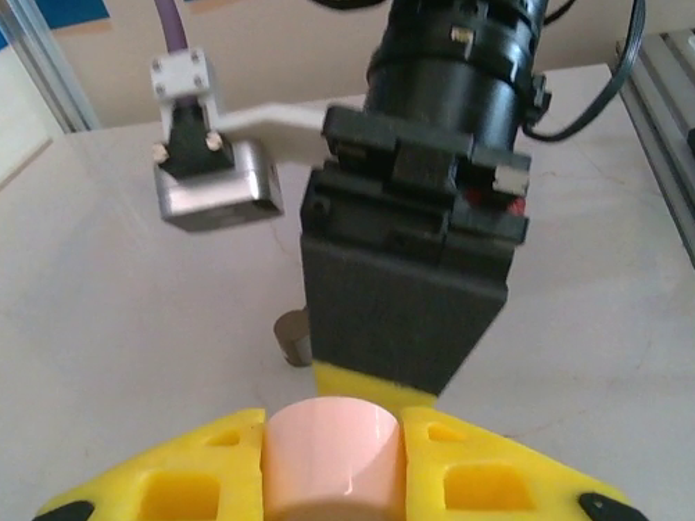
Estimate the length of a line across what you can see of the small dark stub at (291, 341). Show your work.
True size ≈ 3.5 cm
Edge pixels: (289, 310), (294, 366)
Size in pixels = √((294 − 289)² + (366 − 310)²) = 56 px
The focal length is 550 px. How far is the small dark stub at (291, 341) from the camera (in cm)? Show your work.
Depth = focal length × true size ÷ size in pixels = 550 × 3.5 ÷ 56 = 34.4 cm
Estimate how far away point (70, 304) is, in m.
0.461
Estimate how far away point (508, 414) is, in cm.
29.2
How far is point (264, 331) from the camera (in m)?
0.382
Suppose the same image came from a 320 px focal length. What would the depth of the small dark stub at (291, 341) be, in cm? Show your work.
Depth = focal length × true size ÷ size in pixels = 320 × 3.5 ÷ 56 = 20.0 cm
